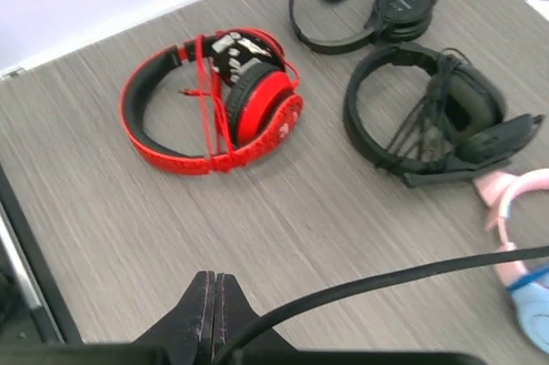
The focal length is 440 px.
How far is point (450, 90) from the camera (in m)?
0.452
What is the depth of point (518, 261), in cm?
40.3
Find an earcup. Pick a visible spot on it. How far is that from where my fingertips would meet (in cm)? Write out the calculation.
Where the fingertips would meet: pixel (215, 282), depth ≈ 14.9 cm
Earcup: pixel (262, 87), depth ≈ 41.5 cm
Forward = object depth − fingertip depth = 41.5 − 14.9 = 26.6 cm
Right of the fingertips ≈ 4.0 cm
Down from the fingertips ≈ -15.5 cm
Straight-line distance = √(forward² + right² + down²) = √(26.6² + 4.0² + (-15.5)²) = 31.0 cm
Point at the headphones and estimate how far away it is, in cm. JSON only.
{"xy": [260, 111], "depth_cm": 41.7}
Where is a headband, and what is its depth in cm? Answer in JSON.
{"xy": [196, 50], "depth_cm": 46.0}
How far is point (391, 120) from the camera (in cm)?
50.7
